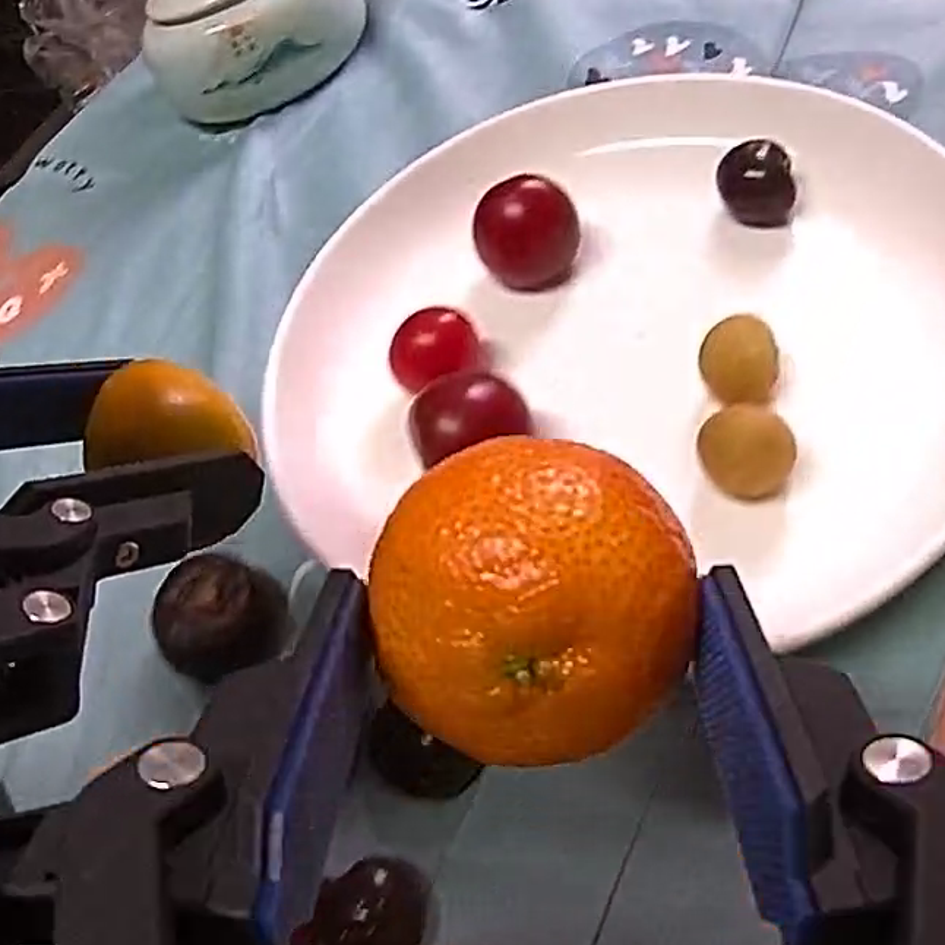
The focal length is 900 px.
Sweeping the gripper from the image's right edge toward its left edge, which object does it meet first, the red fruit seen at (530,230) or the tan round fruit seen at (740,448)?
A. the red fruit
B. the tan round fruit
-> B. the tan round fruit
If a divider were set up midway between the red fruit seen at (530,230) and the tan round fruit seen at (740,448), which compartment would the tan round fruit seen at (740,448) end up in, from the camera's view: right or left?
A. left
B. right
-> B. right
Turn the image upside down: which of the tan round fruit seen at (740,448) or the dark fruit seen at (757,171) would now appear lower?
A. the dark fruit
B. the tan round fruit
-> A. the dark fruit
Would the test x > width / 2 evaluate to true for the plate seen at (895,297)?
A. yes
B. no
-> A. yes
